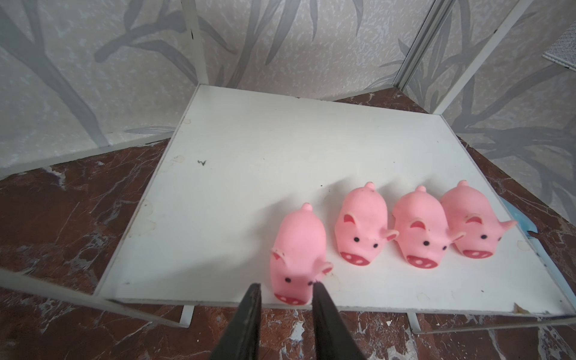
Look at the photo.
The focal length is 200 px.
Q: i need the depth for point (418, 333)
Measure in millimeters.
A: 255 mm from the camera.
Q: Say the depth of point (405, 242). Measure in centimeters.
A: Around 13.3 cm.
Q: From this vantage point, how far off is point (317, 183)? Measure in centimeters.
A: It's 16.5 cm away.
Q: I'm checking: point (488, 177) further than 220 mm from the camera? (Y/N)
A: Y.
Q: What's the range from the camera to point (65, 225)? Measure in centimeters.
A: Estimated at 27.9 cm.
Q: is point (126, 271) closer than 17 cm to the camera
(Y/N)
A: Y.
